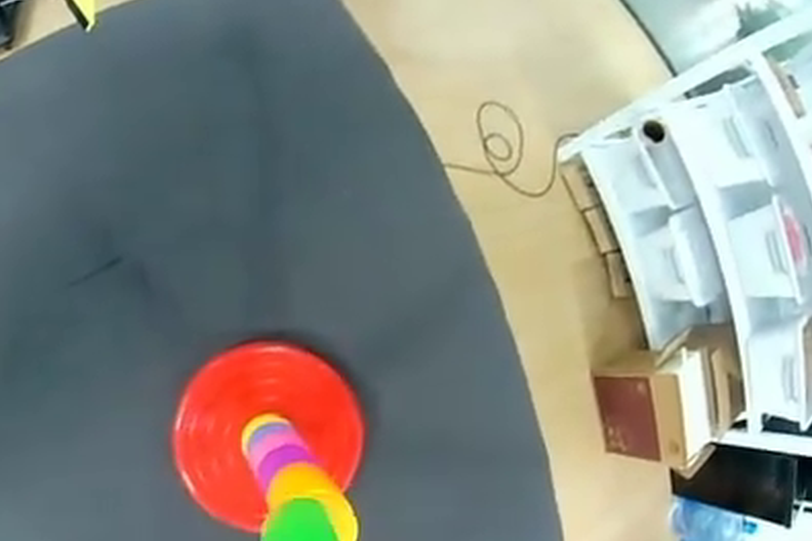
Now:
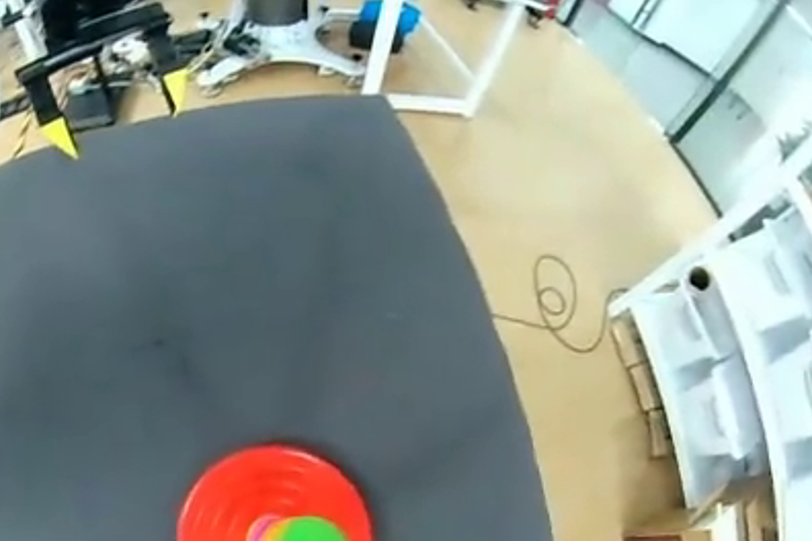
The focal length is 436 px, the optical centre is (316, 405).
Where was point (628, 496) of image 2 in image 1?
[593, 337]
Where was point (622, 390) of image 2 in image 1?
[577, 233]
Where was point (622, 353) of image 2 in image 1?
[575, 196]
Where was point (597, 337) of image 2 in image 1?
[548, 180]
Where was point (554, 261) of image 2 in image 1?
[497, 107]
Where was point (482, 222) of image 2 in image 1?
[419, 72]
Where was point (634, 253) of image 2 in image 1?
[582, 98]
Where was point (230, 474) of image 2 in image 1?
[213, 382]
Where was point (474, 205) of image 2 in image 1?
[408, 57]
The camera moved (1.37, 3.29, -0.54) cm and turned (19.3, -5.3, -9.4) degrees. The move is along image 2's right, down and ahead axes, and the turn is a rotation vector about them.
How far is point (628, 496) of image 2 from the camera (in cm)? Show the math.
In image 1: (593, 337)
Lens distortion: too large to triangulate
Depth by eye ≈ 117.5 cm
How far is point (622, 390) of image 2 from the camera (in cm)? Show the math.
In image 1: (577, 233)
Lens distortion: too large to triangulate
Depth by eye ≈ 125.6 cm
